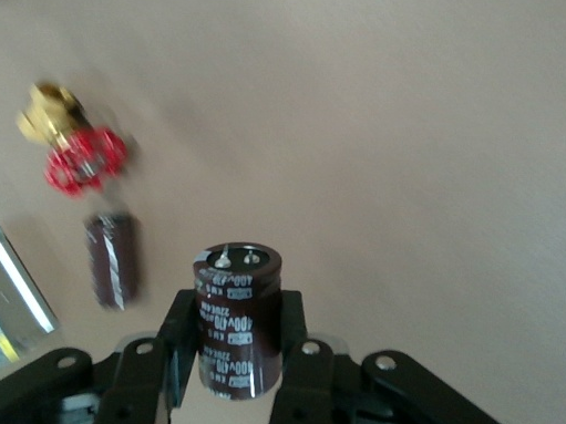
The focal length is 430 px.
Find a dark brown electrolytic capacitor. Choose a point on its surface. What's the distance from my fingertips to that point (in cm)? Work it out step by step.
Where the fingertips would meet: at (237, 329), depth ≈ 16.4 cm
Dark brown electrolytic capacitor: at (240, 300), depth ≈ 13.4 cm
Ahead = object depth - fingertip depth = 13.4 - 16.4 = -3.0 cm
Right of the fingertips ≈ 0.3 cm
Down from the fingertips ≈ -2.1 cm
Distance = sqrt(ahead^2 + right^2 + down^2) = sqrt((-3.0)^2 + 0.3^2 + (-2.1)^2) = 3.7 cm
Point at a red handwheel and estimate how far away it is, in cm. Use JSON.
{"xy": [73, 147], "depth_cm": 25.4}
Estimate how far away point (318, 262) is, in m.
0.274
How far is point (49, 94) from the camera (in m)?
0.279
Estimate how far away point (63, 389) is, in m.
0.102
